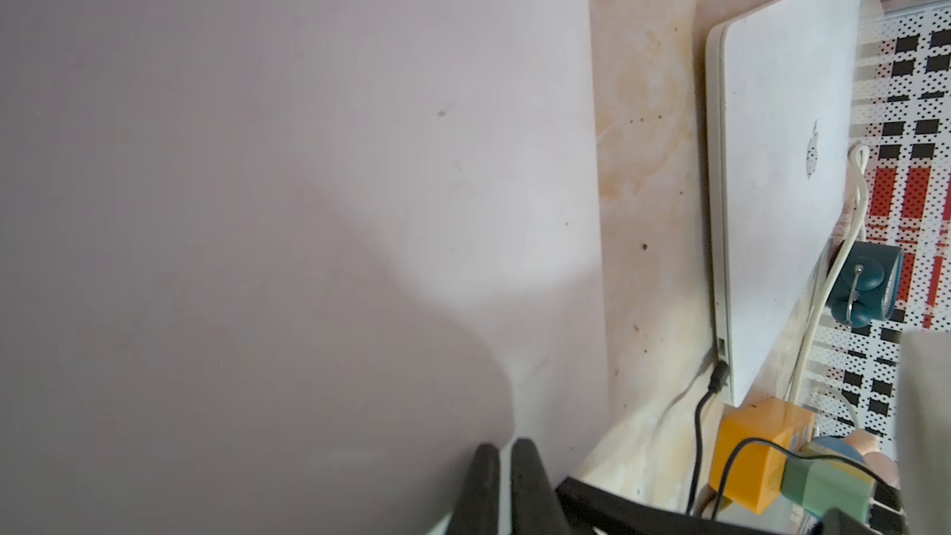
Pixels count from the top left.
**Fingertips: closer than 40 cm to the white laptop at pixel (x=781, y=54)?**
Yes

